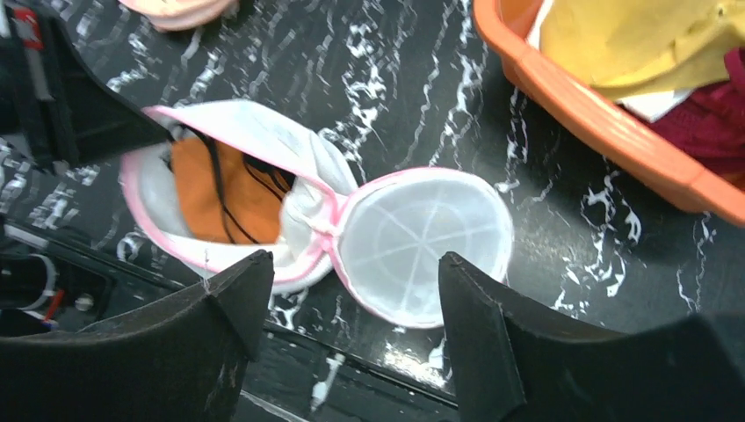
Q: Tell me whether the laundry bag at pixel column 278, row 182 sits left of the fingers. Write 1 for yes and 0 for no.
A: 1
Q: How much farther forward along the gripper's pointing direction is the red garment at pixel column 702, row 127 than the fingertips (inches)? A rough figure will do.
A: About 6 inches.
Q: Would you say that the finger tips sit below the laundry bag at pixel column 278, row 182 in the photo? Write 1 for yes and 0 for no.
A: 1.
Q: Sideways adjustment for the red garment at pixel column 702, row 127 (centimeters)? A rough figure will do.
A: Probably 27 centimeters right.
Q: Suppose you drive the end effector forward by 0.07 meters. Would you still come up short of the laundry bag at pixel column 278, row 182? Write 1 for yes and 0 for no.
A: 1
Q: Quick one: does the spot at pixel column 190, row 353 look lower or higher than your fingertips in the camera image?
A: In the camera image, the spot at pixel column 190, row 353 appears lower than the fingertips.
